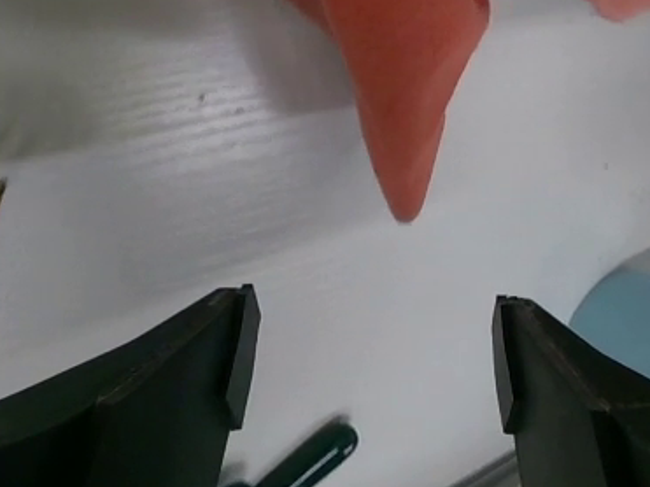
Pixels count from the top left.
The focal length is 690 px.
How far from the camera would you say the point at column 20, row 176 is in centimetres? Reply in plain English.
Along the camera's viewing axis, the point at column 20, row 176 is 15.7 cm out.
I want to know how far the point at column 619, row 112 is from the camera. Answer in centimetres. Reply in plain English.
From the lens, the point at column 619, row 112 is about 27.1 cm away.
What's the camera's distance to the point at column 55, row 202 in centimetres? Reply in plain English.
Seen from the camera, the point at column 55, row 202 lies at a depth of 16.5 cm.
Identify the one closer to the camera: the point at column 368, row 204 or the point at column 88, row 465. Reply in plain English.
The nearer to the camera, of the point at column 368, row 204 and the point at column 88, row 465, is the point at column 88, row 465.
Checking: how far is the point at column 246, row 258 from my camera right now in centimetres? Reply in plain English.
From the lens, the point at column 246, row 258 is about 20.5 cm away.
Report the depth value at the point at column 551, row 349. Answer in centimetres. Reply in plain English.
Along the camera's viewing axis, the point at column 551, row 349 is 10.6 cm out.
